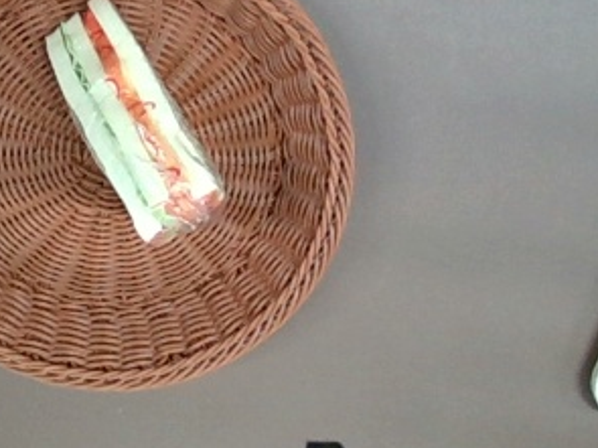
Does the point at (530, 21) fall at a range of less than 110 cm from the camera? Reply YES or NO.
YES
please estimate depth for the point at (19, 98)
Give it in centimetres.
approximately 47.6 cm
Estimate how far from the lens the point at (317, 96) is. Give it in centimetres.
approximately 46.5 cm
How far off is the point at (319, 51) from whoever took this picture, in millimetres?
approximately 455 mm
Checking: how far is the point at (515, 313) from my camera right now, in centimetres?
approximately 59.9 cm
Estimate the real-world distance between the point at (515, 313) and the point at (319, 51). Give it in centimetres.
approximately 26.0 cm
